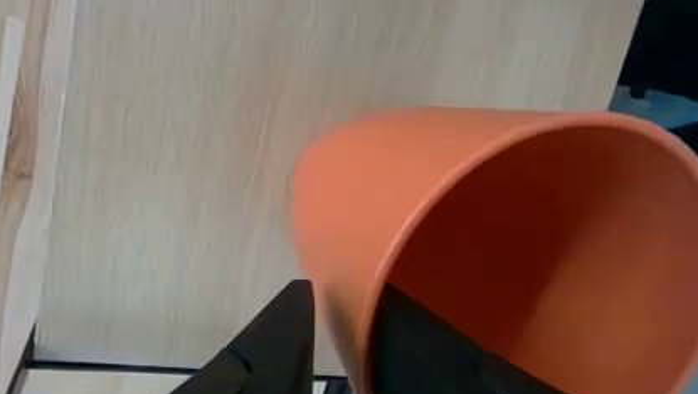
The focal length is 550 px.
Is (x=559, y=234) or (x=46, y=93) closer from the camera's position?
(x=559, y=234)

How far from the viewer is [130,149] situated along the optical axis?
0.553ft

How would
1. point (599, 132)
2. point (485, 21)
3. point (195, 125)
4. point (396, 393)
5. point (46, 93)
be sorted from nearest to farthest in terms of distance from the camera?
point (396, 393) → point (599, 132) → point (195, 125) → point (485, 21) → point (46, 93)

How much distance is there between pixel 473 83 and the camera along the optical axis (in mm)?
203

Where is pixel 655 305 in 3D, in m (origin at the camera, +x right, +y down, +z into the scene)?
(0.067, 0.024, 0.125)

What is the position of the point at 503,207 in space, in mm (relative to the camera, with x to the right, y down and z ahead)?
(43, 3, 157)

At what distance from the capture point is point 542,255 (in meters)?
0.15

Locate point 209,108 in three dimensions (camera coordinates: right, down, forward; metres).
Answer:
(-0.045, -0.029, 0.174)

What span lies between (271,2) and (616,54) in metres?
0.14

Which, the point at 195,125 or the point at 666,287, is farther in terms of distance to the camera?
the point at 195,125

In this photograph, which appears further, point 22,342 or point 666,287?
point 22,342

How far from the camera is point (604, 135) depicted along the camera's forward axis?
11.1 cm

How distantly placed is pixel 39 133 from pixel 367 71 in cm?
20.2

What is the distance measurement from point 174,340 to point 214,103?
0.280 ft

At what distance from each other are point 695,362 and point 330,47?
131 millimetres

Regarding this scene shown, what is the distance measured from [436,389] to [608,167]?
0.08 meters

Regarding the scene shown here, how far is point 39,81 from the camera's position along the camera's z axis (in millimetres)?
280

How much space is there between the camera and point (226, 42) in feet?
0.56

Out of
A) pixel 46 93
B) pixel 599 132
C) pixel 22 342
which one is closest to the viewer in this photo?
pixel 599 132

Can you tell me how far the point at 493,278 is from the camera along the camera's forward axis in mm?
160

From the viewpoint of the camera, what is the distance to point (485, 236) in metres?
0.16

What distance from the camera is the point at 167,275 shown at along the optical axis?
0.18 m

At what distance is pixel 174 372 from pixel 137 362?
14 millimetres
